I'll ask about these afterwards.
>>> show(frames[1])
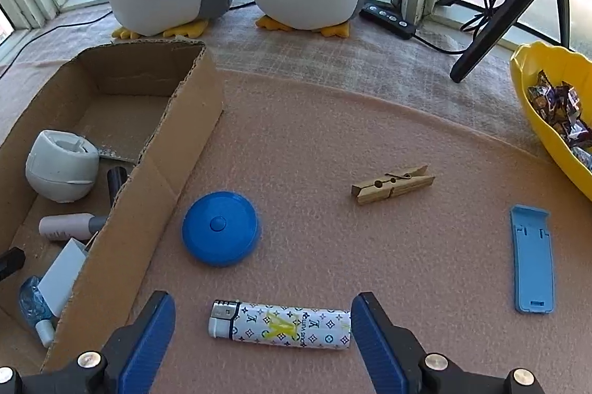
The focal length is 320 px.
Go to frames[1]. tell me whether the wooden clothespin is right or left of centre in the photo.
right
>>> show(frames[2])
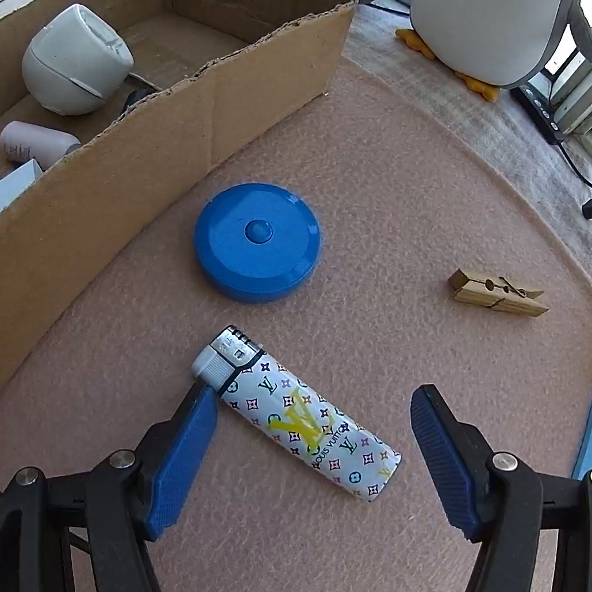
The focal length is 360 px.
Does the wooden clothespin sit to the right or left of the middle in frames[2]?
right
